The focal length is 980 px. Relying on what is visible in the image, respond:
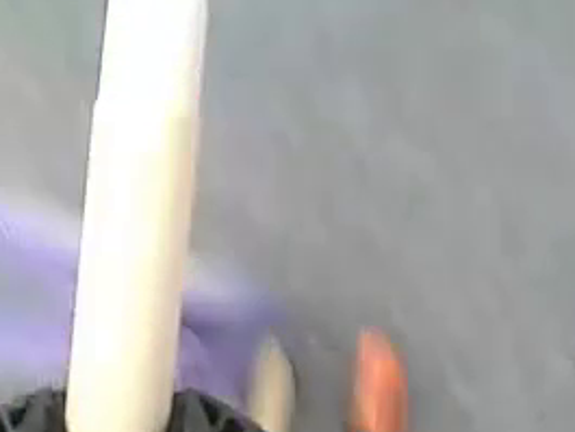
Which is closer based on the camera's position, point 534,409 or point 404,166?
point 534,409

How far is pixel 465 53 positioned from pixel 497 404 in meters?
0.18

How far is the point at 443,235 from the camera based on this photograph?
420 mm

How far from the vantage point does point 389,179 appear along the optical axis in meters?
0.44

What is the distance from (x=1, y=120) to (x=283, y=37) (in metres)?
0.14

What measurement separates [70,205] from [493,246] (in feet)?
0.60

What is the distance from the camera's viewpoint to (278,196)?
17.04 inches

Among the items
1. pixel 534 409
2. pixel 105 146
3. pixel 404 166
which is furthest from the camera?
pixel 404 166

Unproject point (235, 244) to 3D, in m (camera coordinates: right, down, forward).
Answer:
(-0.022, 0.012, 0.419)

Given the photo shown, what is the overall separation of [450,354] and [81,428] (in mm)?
278

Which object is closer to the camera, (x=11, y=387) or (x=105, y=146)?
(x=105, y=146)

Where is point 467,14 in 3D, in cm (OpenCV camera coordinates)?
(8.8, -9.9, 49.8)

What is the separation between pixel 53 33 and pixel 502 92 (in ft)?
0.73

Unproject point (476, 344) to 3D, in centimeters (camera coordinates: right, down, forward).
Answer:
(7.3, 5.0, 39.0)

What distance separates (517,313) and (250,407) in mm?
113

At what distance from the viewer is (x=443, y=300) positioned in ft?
1.32

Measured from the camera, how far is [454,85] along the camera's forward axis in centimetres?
47.0

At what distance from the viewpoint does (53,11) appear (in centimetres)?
50.2

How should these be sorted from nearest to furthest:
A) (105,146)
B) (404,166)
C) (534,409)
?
(105,146) → (534,409) → (404,166)

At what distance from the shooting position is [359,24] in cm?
49.5

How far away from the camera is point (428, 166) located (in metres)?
0.44

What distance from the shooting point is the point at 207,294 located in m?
0.40
